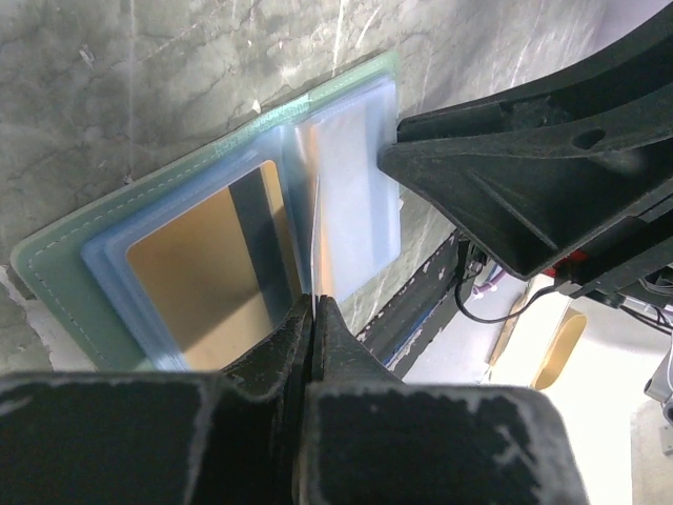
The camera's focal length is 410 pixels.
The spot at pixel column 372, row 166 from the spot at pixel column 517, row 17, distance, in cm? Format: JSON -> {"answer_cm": 18.6}
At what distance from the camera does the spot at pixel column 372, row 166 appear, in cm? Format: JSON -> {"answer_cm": 18.1}
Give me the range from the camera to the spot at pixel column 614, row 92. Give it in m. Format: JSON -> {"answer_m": 0.148}
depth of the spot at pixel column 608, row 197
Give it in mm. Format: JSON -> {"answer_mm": 144}
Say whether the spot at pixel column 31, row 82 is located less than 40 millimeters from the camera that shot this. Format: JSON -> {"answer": false}
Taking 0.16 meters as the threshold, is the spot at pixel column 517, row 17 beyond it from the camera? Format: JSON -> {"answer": true}
